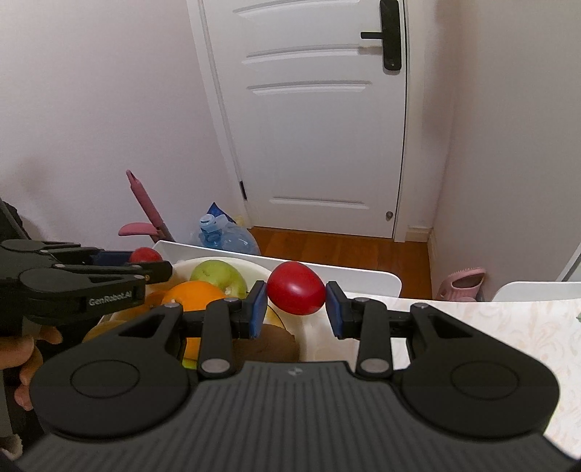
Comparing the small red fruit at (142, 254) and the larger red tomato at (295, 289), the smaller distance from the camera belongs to the larger red tomato.
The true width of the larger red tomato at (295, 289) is 3.0 cm.
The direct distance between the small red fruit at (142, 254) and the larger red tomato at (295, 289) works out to 15.2 cm.
